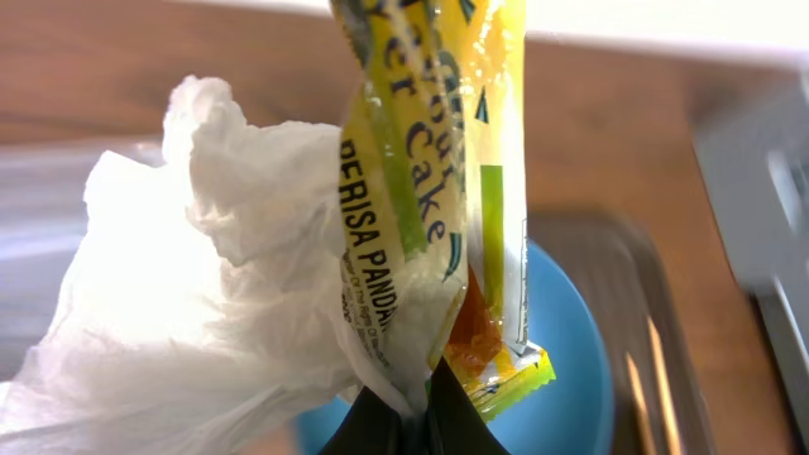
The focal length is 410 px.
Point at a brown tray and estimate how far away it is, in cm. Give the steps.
Position in the image: (602, 252)
Edge pixels: (581, 212), (663, 428)
Size in the image = sqrt((663 - 581)**2 + (428 - 212)**2) = 231 px
True size ~ 18.1 cm
Distance = focal length * true size / size in the image = 410 * 18.1 / 231 = 32.1 cm
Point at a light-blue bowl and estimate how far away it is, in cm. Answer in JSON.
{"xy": [558, 424], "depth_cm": 27.4}
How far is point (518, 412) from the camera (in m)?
0.289
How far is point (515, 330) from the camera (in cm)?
10.8
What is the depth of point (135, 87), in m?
0.312
